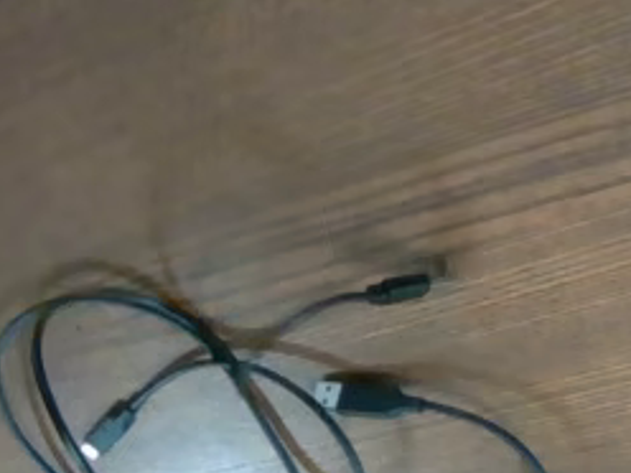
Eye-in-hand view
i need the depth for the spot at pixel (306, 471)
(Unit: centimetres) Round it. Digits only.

37

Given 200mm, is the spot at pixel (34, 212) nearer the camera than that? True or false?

false

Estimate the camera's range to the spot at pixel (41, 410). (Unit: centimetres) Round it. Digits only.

43

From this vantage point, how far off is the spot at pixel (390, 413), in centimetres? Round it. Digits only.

34

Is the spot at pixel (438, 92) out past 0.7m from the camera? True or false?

false

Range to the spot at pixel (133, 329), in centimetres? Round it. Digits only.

39

